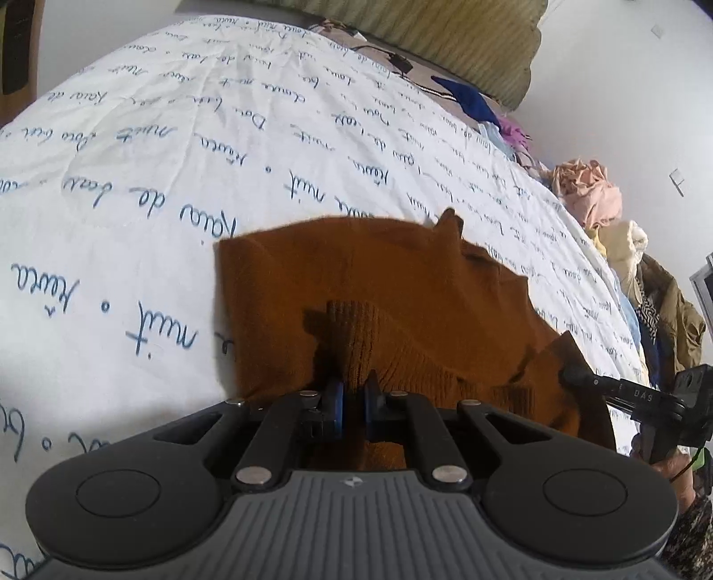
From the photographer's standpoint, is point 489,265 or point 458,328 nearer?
point 458,328

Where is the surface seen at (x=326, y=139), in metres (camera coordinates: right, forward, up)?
(-0.022, 0.277, 0.142)

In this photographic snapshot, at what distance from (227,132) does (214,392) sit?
18.2cm

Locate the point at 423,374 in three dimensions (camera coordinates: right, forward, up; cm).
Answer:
(3.9, 17.6, -4.1)

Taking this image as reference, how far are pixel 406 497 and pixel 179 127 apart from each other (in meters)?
0.247

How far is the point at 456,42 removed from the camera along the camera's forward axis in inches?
42.97

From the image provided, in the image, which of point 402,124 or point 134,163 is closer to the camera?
point 134,163

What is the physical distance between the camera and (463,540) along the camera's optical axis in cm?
4.3

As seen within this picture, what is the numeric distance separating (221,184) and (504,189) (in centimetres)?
47.4

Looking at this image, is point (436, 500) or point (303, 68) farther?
point (303, 68)

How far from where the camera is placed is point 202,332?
0.495ft

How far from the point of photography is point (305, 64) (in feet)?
1.104

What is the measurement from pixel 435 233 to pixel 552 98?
7.683 ft

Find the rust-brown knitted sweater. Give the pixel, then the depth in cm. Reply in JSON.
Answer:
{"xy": [401, 286], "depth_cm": 23.6}

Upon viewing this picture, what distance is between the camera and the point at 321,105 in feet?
0.995

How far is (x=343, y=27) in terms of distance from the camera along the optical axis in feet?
2.638

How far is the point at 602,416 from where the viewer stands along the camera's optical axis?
220mm

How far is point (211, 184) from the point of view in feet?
0.603
